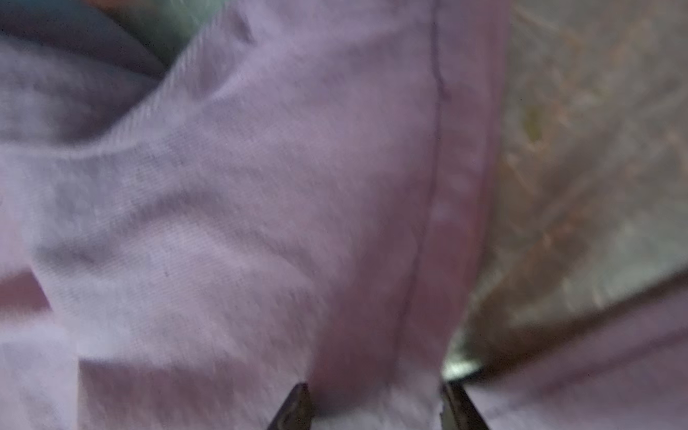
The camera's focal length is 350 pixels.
camera to the spot at (260, 146) distance pls
Reply in plain English.

The spot at (260, 146) is at a depth of 10.3 cm.

What distance separates the spot at (226, 187) from the camera? Reply in plain English.

The spot at (226, 187) appears at a camera distance of 10.8 cm.

Distance, the spot at (321, 251) to the spot at (517, 257)? Reply in plain English.

The estimated distance from the spot at (517, 257) to the spot at (321, 251) is 5.4 cm.

How far is the spot at (619, 47) from where the picture was taken? Reply in plain English.

In this image, the depth of the spot at (619, 47) is roughly 6.9 cm.

What's the camera's distance to the spot at (534, 351)? Reply in plain English.

In this image, the depth of the spot at (534, 351) is roughly 9.1 cm.

